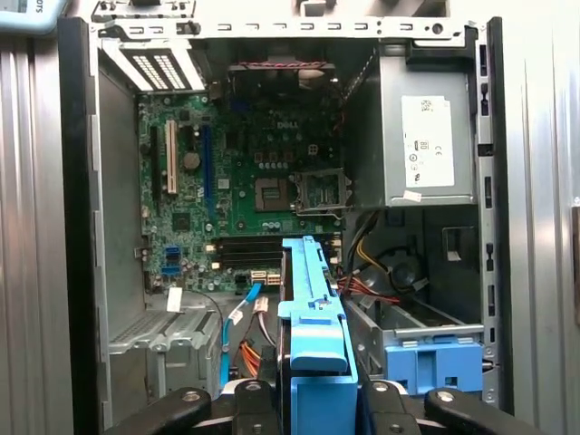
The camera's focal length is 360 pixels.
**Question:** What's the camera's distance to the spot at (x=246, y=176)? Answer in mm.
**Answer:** 440 millimeters from the camera.

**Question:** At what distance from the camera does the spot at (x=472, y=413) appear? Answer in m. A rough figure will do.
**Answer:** It's roughly 0.10 meters from the lens.

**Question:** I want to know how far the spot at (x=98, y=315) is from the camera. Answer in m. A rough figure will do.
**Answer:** It's 0.28 meters away.

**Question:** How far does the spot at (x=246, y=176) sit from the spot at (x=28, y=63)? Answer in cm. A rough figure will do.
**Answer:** That's roughly 31 centimeters.

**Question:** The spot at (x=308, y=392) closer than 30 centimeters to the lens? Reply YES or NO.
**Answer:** YES

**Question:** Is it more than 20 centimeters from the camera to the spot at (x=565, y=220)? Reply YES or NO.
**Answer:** YES

